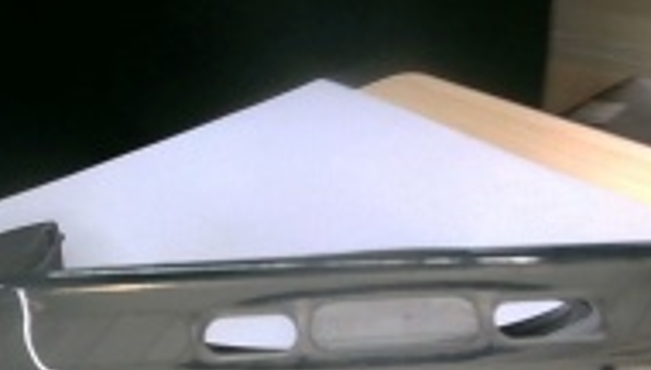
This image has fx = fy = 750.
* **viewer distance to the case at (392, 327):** 3 inches
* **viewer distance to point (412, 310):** 3 inches
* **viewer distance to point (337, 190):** 20 inches
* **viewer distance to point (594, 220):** 17 inches
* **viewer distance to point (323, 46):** 64 inches
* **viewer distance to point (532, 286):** 3 inches
